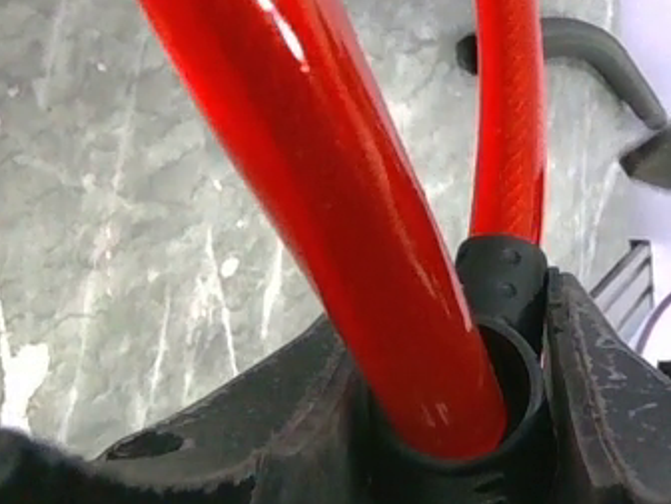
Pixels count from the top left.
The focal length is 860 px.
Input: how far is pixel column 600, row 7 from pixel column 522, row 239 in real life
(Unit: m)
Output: 0.576
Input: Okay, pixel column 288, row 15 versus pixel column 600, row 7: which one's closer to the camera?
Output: pixel column 288, row 15
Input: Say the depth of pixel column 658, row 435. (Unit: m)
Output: 0.075
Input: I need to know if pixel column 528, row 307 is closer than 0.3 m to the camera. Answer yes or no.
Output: Yes.
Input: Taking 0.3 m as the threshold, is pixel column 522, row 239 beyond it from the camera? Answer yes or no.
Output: No.
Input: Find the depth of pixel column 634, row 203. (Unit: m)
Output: 0.762
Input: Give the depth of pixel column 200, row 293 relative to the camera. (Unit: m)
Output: 0.298
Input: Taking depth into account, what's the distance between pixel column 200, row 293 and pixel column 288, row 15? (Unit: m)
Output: 0.240
